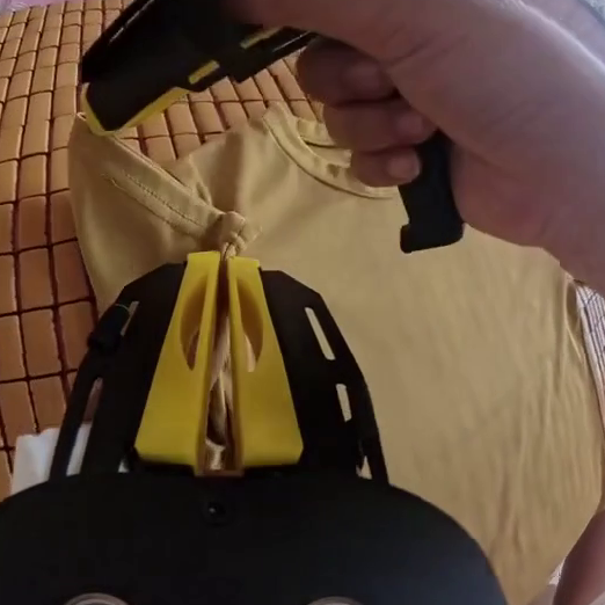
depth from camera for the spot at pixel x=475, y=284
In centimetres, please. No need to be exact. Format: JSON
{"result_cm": 30}
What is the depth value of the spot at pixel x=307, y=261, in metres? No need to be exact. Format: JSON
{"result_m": 0.23}
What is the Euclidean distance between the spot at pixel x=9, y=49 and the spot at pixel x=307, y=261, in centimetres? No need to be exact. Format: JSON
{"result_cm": 38}
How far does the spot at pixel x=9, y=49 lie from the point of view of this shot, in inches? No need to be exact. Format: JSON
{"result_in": 7}
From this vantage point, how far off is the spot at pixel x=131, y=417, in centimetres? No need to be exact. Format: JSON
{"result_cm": 6}
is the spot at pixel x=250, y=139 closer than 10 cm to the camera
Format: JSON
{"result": false}
